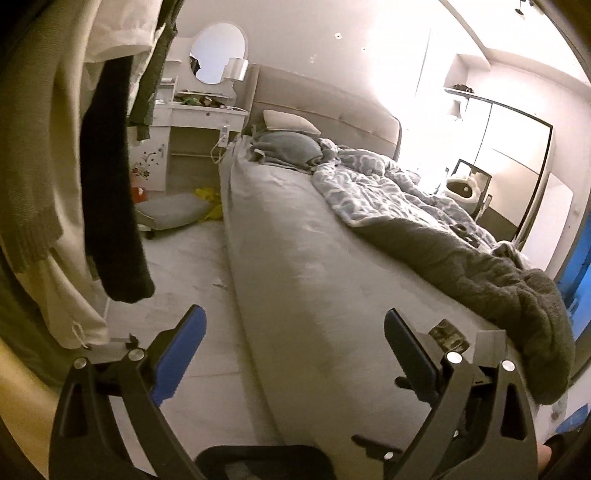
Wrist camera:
Ranking the grey blanket at (480, 266) and point (233, 294) by distance from the camera, which comes out farther?
Point (233, 294)

Between point (249, 255) and point (428, 171), which is nearer the lens?
Point (249, 255)

What is the depth value of point (437, 284)?
46.0 cm

depth of point (296, 233)
54.2 cm

Which one is farther, camera-wise: point (281, 269) or point (307, 430)?
Point (281, 269)

